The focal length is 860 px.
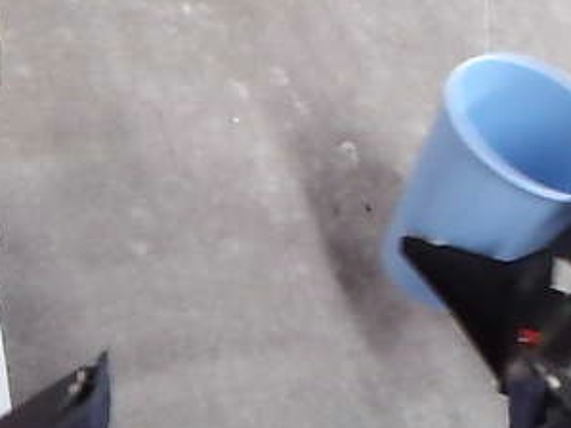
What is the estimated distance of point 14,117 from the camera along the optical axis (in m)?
0.43

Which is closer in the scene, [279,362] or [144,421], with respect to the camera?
[144,421]

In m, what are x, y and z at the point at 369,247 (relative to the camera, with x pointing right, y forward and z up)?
(0.048, 0.494, -0.019)

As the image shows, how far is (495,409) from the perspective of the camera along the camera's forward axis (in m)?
0.47

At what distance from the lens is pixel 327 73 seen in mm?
572

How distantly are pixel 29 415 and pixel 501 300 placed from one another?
0.945 feet

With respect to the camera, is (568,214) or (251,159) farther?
(251,159)

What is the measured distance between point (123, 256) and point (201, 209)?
5.7 cm

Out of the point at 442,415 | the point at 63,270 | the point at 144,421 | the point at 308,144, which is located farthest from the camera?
the point at 308,144

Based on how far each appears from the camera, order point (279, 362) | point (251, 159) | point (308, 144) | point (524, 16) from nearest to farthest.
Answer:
point (279, 362) < point (251, 159) < point (308, 144) < point (524, 16)

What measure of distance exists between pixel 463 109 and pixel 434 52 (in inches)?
9.73

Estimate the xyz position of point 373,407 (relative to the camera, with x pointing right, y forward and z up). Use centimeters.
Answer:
(4.4, 42.8, -9.6)

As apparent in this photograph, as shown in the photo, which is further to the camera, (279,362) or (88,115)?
(88,115)

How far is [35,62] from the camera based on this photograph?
45.5 centimetres

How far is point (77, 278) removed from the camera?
15.43 inches

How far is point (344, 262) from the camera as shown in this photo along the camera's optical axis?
0.48m

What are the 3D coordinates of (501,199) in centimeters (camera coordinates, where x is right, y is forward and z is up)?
(9.1, 36.2, 0.6)

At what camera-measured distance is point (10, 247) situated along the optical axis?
385 mm

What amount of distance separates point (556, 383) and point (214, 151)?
0.38 metres

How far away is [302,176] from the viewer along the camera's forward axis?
501mm

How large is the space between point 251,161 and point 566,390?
0.38 m

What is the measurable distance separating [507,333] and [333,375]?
10.0 cm

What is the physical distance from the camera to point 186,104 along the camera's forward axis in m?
0.49
